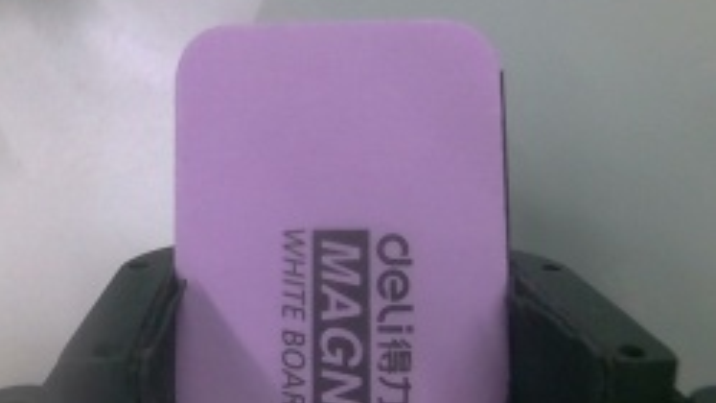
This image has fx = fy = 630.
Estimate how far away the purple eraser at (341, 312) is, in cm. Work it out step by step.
Real span: about 4.2 cm
Opposite edges: (182, 312), (504, 312)
Span in pixels = 504 - 182 = 322 px
Distance = focal length * real span / span in pixels = 630 * 4.2 / 322 = 8.2 cm
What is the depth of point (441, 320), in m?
0.081
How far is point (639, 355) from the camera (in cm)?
6.6
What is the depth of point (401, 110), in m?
0.085
